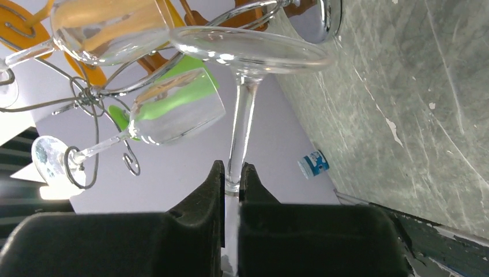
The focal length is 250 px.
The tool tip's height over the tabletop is 0.17 m.
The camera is 0.15 m above the tabletop.
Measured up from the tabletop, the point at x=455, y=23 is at 0.00 m.
